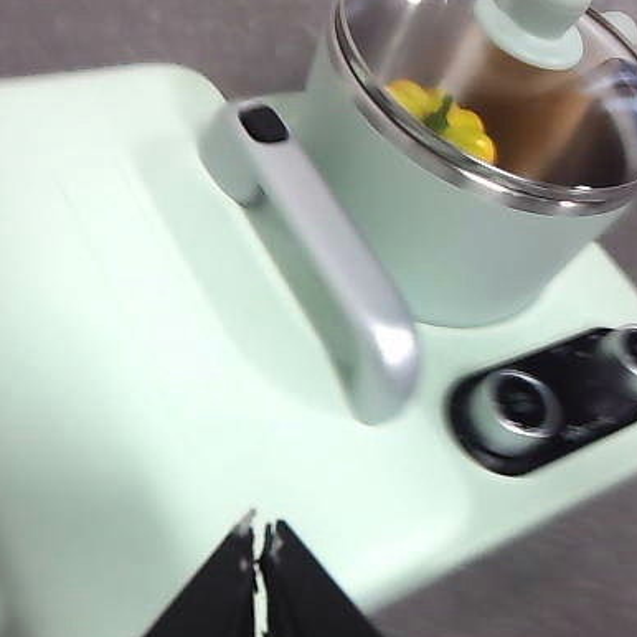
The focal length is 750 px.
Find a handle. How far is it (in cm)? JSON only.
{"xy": [254, 159], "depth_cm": 28.9}
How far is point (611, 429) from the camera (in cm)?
35.1
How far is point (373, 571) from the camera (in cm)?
25.2
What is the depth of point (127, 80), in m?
0.35
